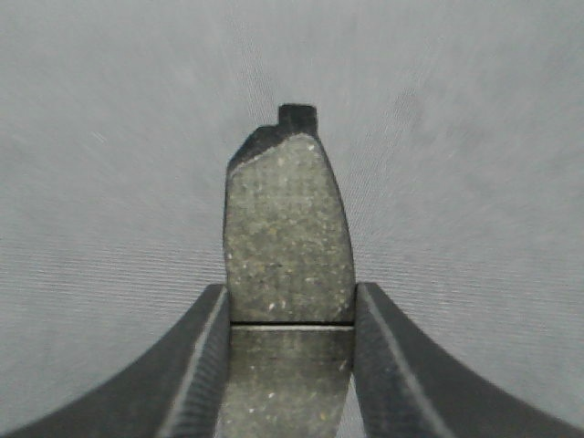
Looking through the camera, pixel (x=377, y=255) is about 277 mm away.
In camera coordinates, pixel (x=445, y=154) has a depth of 297 mm.
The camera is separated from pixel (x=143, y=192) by 301 mm.
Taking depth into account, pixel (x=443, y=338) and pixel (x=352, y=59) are 199 mm apart.
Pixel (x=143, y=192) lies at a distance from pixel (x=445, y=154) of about 201 mm.
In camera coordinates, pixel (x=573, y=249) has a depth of 271 mm.
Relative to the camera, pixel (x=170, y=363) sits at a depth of 78 mm.
